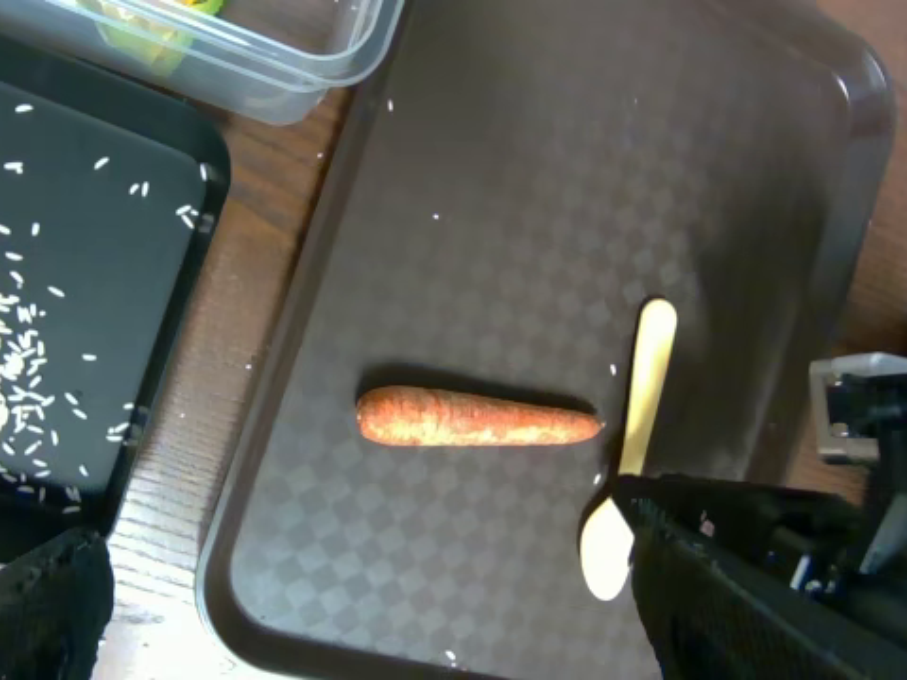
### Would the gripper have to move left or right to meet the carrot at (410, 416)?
right

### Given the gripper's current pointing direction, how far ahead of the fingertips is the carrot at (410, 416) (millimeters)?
168 millimeters

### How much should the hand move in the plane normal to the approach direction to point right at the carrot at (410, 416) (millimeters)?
right by 20 millimeters, then down by 83 millimeters

